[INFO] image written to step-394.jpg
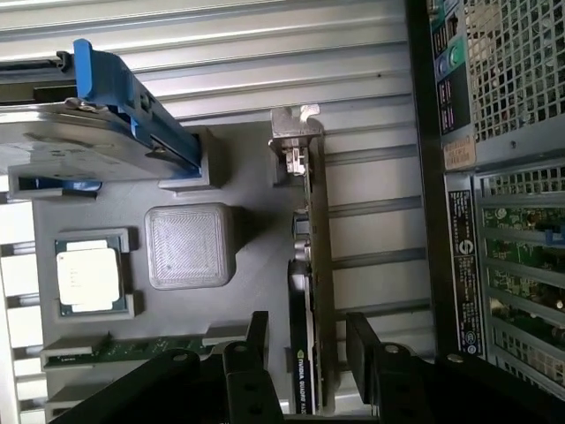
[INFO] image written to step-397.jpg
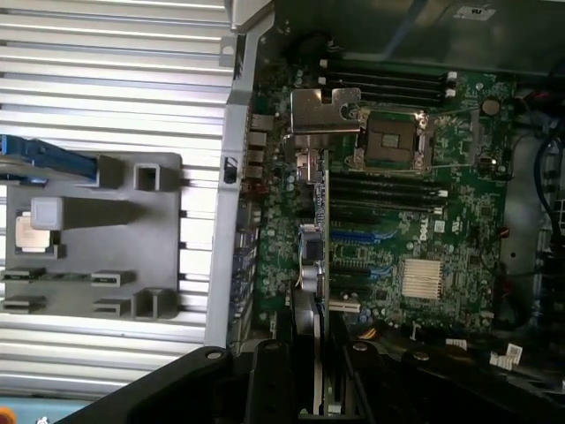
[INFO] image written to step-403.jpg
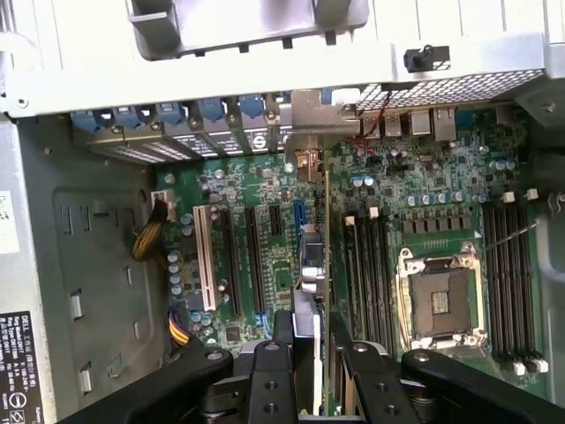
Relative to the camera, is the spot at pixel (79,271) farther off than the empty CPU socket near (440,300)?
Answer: No.
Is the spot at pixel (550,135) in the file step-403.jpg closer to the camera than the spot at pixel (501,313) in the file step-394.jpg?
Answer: No.
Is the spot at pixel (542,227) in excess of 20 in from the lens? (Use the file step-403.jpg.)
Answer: No.
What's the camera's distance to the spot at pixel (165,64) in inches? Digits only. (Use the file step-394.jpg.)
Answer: 10
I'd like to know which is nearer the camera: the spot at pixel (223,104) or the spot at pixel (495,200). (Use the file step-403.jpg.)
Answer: spot at pixel (223,104)
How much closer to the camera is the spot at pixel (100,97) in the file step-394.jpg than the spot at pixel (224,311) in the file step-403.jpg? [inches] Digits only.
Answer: 8
